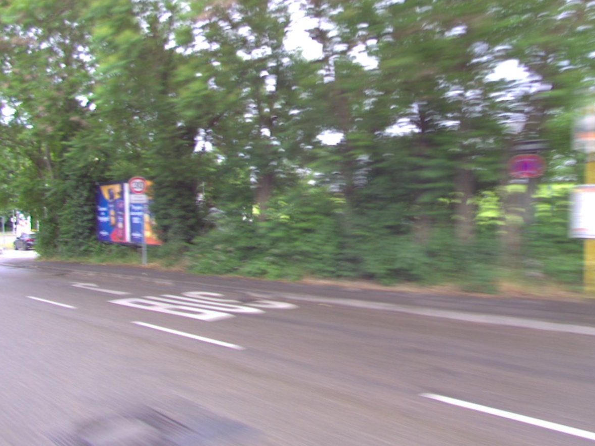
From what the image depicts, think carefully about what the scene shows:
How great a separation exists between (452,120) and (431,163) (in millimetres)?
1459

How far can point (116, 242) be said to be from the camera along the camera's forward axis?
2248 centimetres

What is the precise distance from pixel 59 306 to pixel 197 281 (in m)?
3.88

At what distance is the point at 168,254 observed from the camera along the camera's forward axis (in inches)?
698

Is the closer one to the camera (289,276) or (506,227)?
(506,227)

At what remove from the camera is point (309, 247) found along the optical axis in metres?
12.1

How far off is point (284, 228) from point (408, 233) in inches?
141

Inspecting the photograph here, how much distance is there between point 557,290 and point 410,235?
3316mm

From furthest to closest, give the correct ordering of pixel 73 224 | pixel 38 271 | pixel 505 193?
pixel 73 224 > pixel 38 271 > pixel 505 193

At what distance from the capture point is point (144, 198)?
19.0m

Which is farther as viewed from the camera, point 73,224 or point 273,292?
point 73,224

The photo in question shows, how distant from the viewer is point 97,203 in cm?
2561

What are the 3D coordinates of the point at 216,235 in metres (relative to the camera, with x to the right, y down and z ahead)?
(-2.61, 0.41, 16.92)

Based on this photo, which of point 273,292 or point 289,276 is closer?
point 273,292

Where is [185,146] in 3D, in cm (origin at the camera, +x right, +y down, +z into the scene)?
(-386, -260, 1812)

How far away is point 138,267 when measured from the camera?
63.5 ft

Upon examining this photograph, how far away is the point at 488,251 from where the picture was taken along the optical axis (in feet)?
30.7

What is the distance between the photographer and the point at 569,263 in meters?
8.18

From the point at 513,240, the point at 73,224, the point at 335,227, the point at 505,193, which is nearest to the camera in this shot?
the point at 513,240

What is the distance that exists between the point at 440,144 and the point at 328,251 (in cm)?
357

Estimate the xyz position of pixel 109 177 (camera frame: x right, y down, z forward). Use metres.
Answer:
(-9.42, -2.22, 26.72)

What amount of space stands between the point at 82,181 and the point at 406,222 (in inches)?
759

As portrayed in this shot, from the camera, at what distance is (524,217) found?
9.02 m
